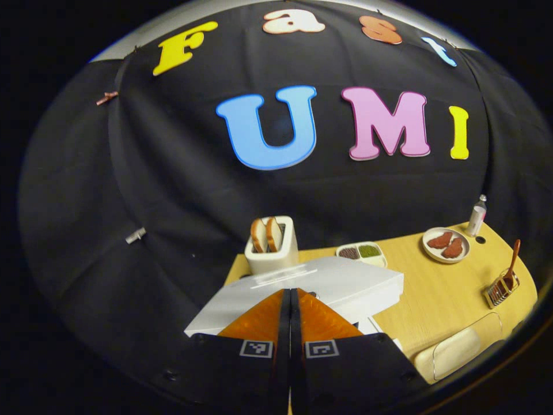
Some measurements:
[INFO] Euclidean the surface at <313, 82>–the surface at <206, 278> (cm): 103
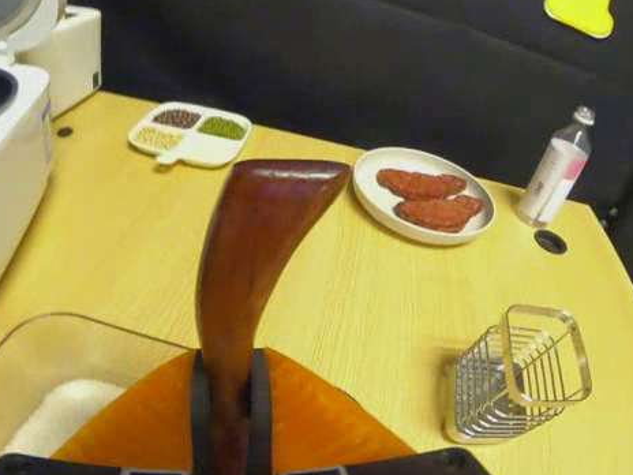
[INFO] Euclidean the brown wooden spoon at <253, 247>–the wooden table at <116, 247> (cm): 35
